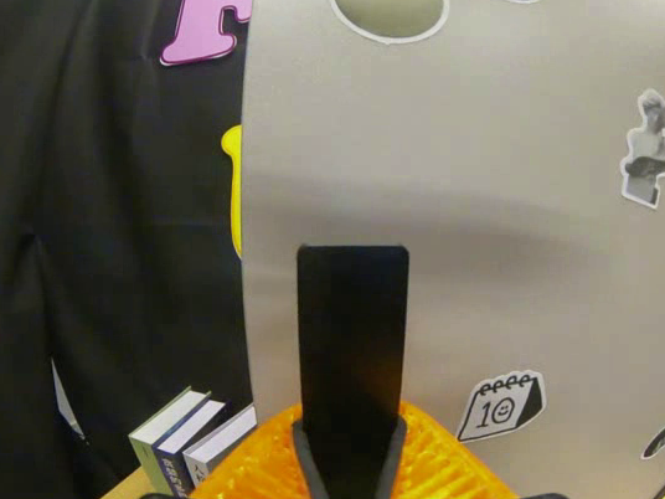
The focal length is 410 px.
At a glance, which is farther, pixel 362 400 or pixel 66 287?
pixel 66 287

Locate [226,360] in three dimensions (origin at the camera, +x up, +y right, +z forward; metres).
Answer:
(-0.250, -0.211, 0.757)

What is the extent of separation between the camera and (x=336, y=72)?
0.426 feet

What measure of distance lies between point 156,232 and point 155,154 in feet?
0.579

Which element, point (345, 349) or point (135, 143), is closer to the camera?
point (345, 349)

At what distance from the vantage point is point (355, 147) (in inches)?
5.33

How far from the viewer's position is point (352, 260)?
117 mm

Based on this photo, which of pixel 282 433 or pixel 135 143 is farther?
pixel 135 143

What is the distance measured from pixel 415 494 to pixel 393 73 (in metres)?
0.150

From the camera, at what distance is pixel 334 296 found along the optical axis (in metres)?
0.117

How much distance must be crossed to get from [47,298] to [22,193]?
11.26 inches

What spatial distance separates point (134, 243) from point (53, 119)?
0.415 metres

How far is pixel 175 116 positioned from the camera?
71.3cm

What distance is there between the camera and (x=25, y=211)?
0.724m

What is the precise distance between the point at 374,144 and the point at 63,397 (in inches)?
43.16

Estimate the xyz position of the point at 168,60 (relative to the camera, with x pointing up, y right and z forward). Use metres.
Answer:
(0.438, -0.344, 0.700)

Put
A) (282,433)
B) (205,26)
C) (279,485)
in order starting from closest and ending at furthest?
(279,485) < (282,433) < (205,26)

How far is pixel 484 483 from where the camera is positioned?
8.2 cm

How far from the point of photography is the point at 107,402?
0.830m

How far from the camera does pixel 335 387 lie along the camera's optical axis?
11.8cm

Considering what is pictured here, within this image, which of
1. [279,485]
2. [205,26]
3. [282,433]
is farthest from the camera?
[205,26]

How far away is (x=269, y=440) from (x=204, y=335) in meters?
0.703

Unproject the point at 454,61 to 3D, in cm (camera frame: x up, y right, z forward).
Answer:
(8.1, 4.5, 13.3)
